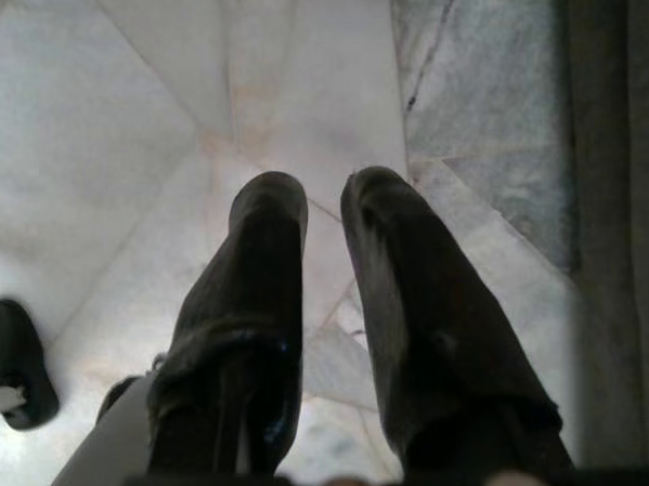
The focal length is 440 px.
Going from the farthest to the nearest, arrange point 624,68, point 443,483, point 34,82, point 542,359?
point 542,359 > point 34,82 > point 624,68 > point 443,483

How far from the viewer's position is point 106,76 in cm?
63.2

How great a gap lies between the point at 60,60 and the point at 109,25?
8.8cm

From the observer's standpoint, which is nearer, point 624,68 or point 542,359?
point 624,68

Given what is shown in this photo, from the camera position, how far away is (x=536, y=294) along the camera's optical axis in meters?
0.706

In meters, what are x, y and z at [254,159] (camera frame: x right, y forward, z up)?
(-0.106, 0.655, 0.125)

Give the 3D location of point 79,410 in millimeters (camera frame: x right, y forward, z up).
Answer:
(-368, 646, -252)

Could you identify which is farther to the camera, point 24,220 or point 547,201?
point 547,201

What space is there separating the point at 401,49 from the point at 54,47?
0.512 m

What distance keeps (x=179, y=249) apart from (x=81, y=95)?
0.265 m

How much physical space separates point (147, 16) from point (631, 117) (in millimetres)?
637

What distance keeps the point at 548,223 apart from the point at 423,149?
9.22 inches

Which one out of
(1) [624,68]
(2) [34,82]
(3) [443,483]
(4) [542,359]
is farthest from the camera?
(4) [542,359]

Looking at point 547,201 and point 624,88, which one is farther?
point 547,201

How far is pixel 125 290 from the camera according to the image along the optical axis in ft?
2.120

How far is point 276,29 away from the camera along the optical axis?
2.137 ft

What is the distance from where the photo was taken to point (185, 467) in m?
0.070

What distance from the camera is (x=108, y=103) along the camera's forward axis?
63.4cm

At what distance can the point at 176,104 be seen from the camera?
25.28 inches

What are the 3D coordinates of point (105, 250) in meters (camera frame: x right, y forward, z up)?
(-0.325, 0.642, -0.012)

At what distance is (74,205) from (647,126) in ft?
2.354

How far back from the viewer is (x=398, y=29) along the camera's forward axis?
67.0 cm

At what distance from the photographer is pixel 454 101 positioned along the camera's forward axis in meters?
0.682
